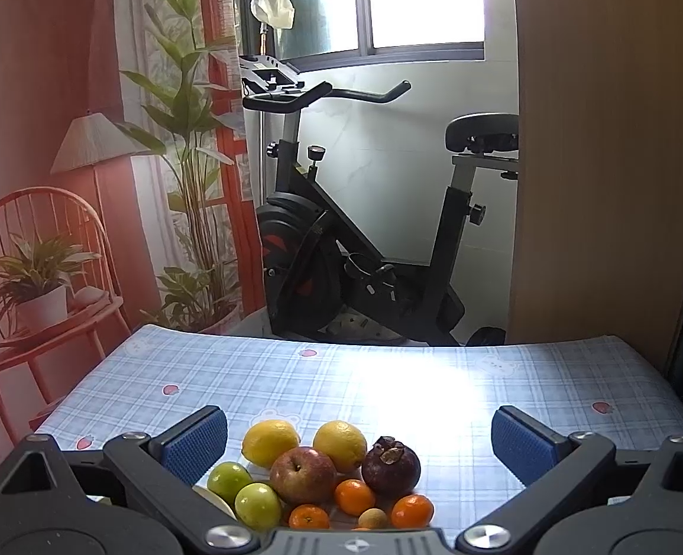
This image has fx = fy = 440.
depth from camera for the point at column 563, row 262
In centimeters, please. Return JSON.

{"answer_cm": 66.0}

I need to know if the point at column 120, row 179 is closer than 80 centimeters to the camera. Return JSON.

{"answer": false}

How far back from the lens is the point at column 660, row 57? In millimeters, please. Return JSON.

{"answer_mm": 457}

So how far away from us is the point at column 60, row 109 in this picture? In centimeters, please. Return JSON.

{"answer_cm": 81.7}

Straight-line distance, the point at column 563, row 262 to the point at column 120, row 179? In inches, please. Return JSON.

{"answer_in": 39.0}

